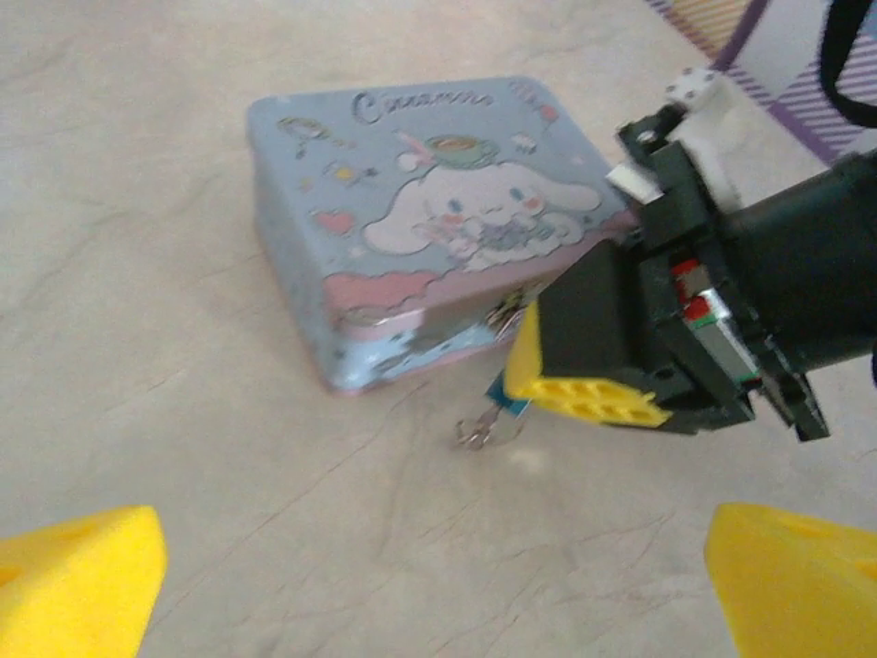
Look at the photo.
TCP-closest the key @ (480,432) or the padlock @ (498,390)	The padlock
